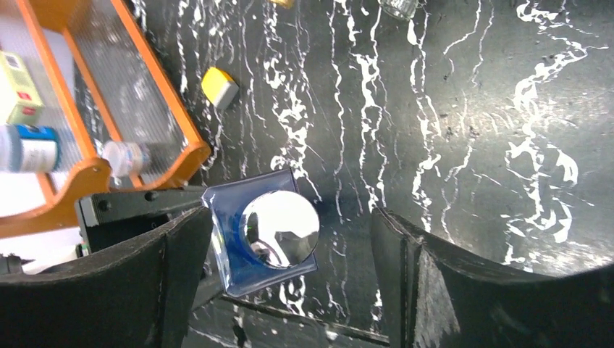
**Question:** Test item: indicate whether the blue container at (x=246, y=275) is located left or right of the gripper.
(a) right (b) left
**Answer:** b

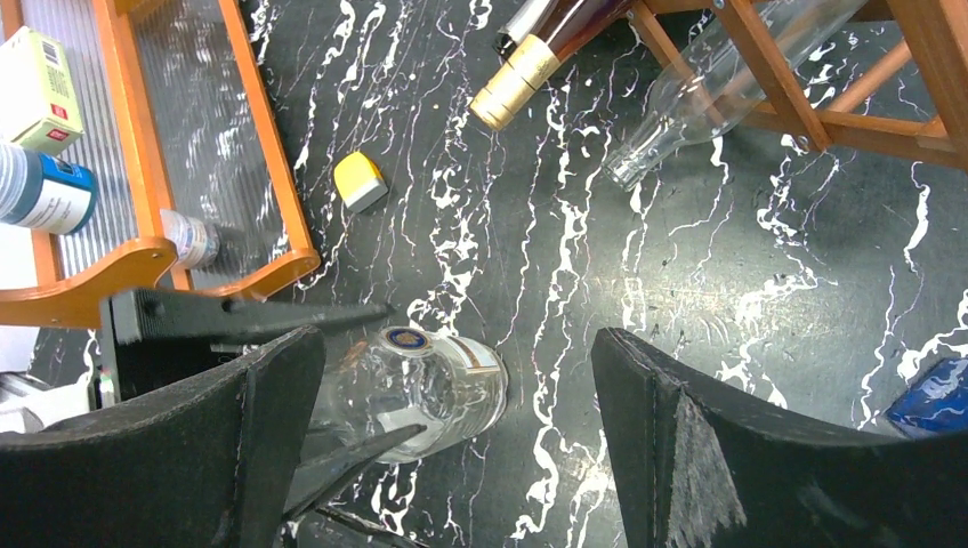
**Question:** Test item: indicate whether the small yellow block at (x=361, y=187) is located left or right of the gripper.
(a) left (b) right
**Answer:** a

